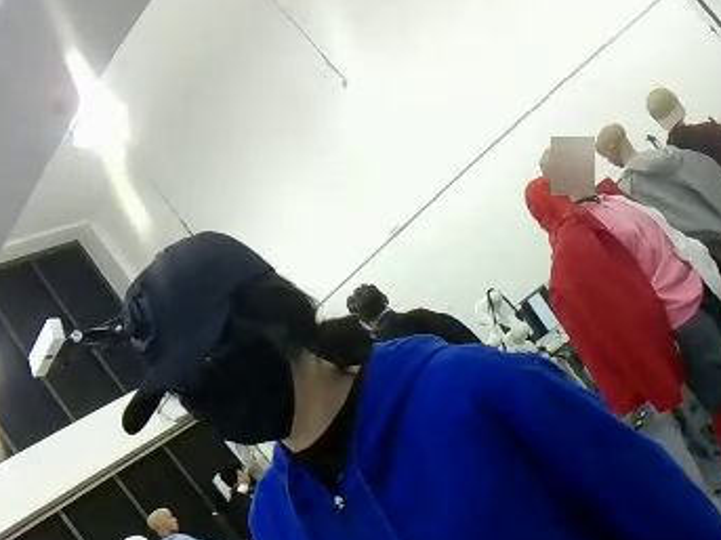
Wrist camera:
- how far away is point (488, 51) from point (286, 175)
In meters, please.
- 1.661 m.
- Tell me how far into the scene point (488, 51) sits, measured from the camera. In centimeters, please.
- 455.3 cm.
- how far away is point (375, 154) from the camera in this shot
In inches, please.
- 198.8 in.
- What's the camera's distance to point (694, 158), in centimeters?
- 307.9 cm.
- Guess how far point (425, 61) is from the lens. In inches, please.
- 185.6 in.
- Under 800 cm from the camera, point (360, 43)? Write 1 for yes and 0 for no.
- 1
